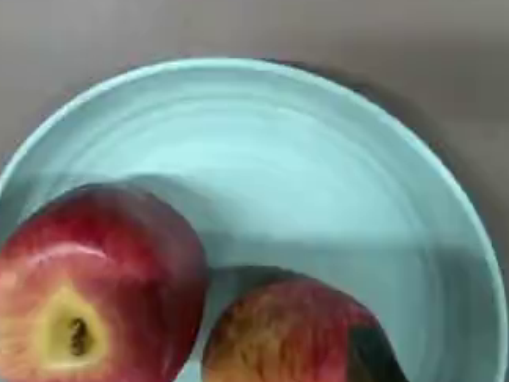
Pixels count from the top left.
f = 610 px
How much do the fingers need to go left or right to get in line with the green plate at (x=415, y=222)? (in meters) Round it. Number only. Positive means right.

0.08

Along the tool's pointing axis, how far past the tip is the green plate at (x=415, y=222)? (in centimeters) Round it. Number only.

7

